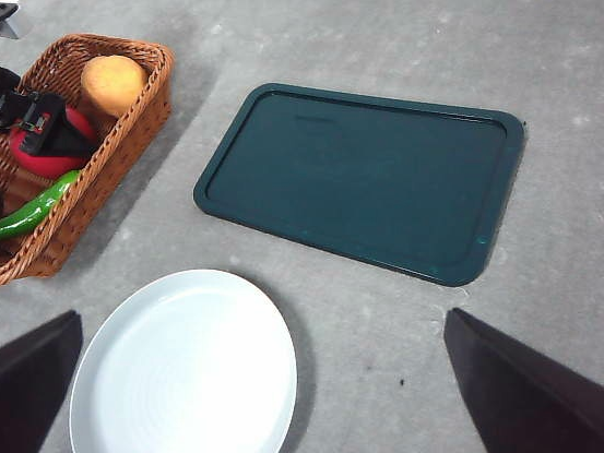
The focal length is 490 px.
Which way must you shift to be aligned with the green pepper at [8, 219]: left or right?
left
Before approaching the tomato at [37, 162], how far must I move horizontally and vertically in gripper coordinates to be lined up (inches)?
8.9 left, then 2.6 down
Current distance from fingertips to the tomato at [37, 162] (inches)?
17.5
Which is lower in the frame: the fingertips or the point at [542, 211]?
the fingertips
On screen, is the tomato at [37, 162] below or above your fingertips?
above
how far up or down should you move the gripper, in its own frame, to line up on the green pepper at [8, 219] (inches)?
4.6 down
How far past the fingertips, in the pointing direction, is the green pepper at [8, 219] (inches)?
13.8
